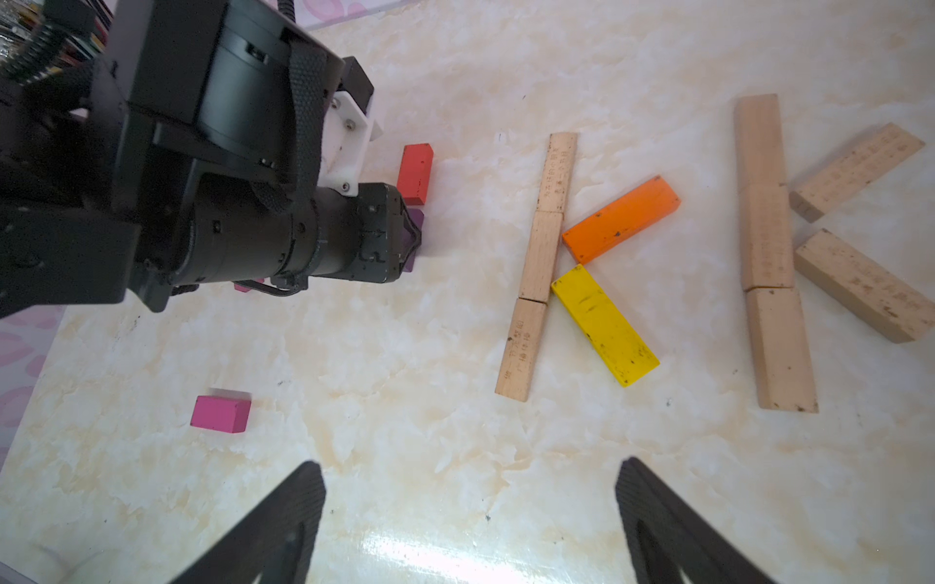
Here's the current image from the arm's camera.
If the magenta painted block at (219, 412) slides right in the image, does the sideways gap between it and the orange block at (650, 201) get smaller?
Answer: Yes.
When pixel columns are numbered from the left, which object has the smaller column index, the magenta painted block at (219, 412) or the yellow block at (611, 335)?
Answer: The magenta painted block.
If you slide a sheet of paper up over the printed photo from its bottom edge, which of the magenta painted block at (219, 412) or the orange block at (650, 201) gets hidden first?
Answer: The magenta painted block.
Looking at a transparency of this image from its reverse side, is the orange block at (650, 201) to the left or right?
Answer: Left.
